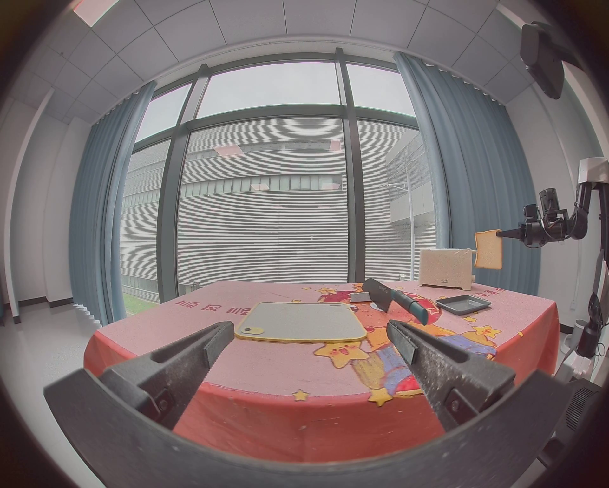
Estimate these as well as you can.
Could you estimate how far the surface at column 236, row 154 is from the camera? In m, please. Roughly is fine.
About 1.19 m

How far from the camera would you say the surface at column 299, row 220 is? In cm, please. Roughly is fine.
About 118 cm

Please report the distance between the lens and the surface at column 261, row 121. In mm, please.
About 1179 mm

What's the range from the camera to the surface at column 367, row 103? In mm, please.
About 1147 mm

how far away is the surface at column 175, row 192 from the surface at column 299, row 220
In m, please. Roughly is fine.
About 1.10 m

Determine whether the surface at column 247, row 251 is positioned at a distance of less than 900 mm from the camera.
No

